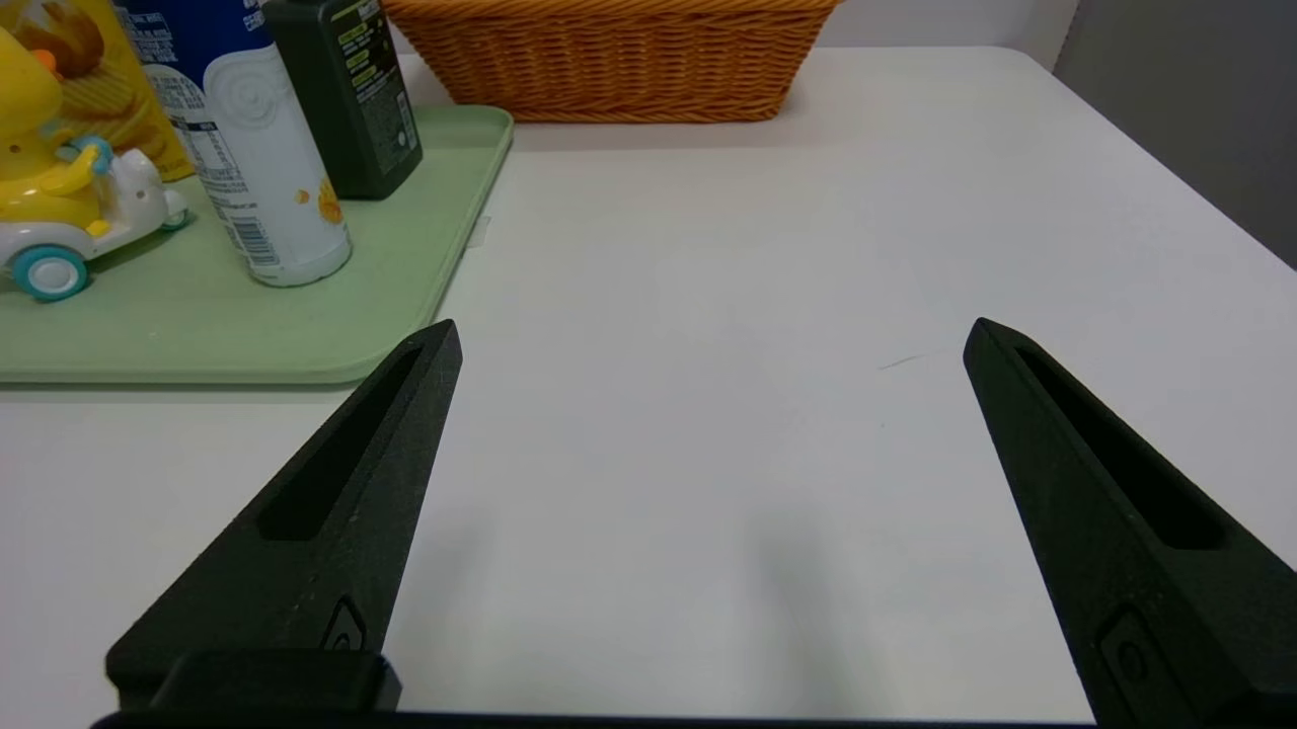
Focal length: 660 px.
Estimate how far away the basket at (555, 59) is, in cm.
42.1
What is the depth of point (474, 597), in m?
0.195
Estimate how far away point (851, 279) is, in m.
0.310
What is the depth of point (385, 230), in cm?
34.7
